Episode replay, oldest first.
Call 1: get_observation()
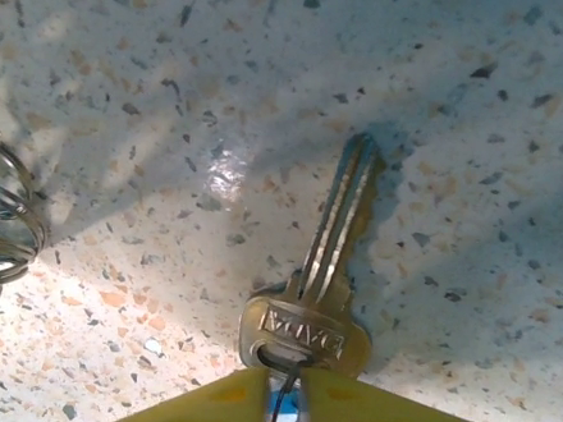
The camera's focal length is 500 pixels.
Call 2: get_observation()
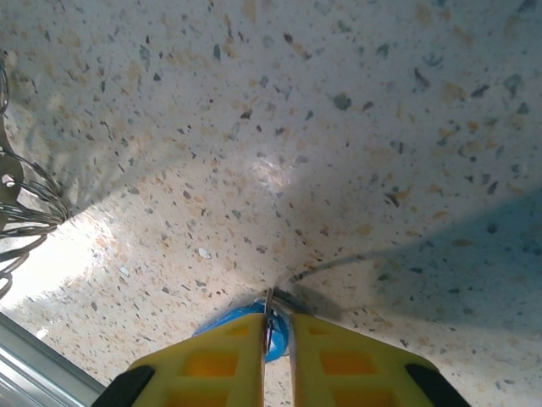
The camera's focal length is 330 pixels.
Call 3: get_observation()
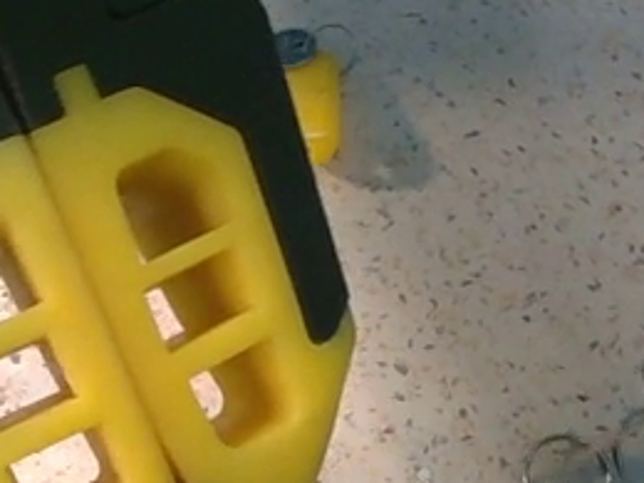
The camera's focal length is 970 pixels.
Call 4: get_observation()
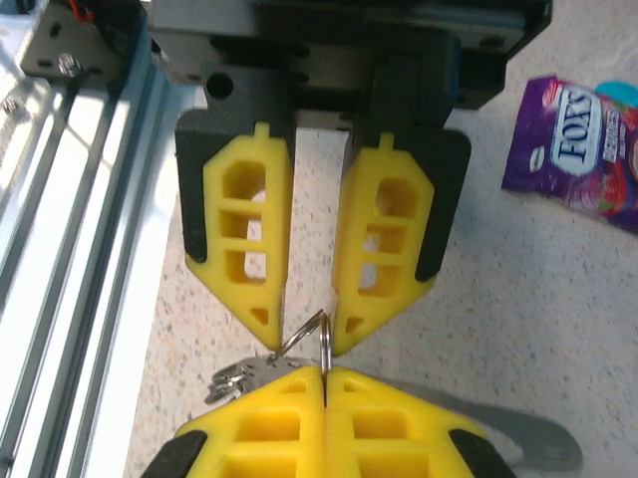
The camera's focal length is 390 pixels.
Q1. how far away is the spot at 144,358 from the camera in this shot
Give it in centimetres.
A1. 23.2

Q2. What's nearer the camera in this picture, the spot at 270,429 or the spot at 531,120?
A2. spot at 270,429

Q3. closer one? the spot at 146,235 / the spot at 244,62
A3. spot at 244,62

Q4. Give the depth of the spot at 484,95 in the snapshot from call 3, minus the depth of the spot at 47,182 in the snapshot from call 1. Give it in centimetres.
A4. 21.1

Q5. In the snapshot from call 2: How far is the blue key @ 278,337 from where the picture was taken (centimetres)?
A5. 10.2

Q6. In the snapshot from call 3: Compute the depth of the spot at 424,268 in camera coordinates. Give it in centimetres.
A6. 28.3

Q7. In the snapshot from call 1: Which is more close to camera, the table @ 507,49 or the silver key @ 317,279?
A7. table

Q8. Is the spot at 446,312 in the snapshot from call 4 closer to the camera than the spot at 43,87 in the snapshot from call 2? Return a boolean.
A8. false

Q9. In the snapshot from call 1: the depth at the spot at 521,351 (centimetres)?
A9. 8.9

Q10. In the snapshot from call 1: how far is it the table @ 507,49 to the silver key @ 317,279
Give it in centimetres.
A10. 4.7

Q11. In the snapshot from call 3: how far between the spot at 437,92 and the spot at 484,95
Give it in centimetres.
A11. 1.4

